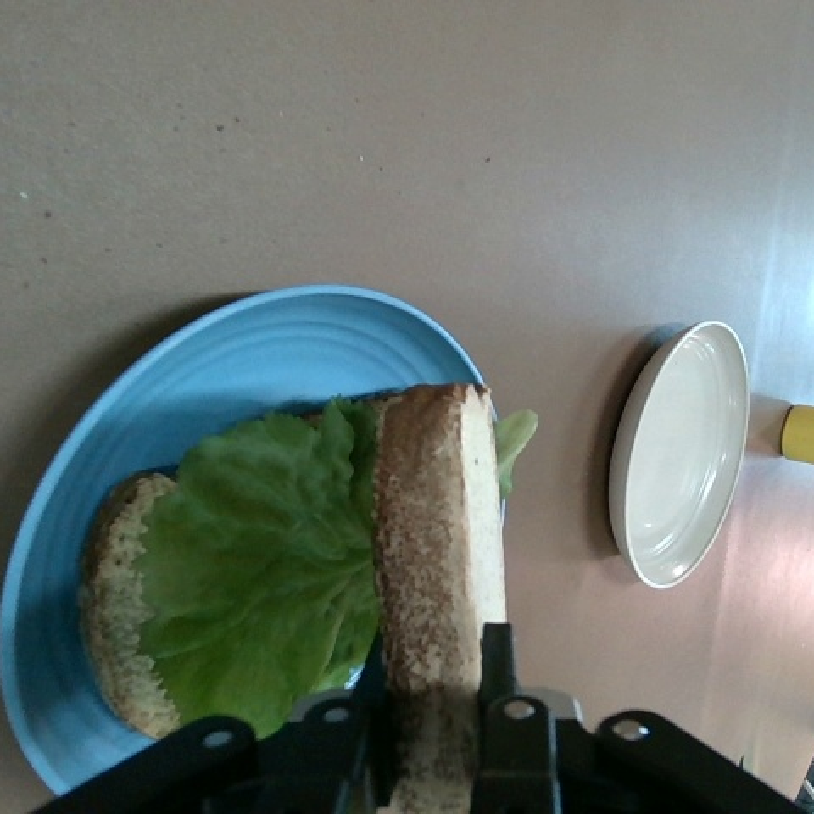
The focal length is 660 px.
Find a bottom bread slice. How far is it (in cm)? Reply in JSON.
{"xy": [109, 596], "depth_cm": 19.5}
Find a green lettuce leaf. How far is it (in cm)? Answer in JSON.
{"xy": [263, 579], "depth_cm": 20.9}
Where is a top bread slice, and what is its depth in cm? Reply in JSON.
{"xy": [438, 526], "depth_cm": 13.4}
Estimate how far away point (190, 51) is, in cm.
20.3
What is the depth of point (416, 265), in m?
0.288
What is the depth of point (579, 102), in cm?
35.4
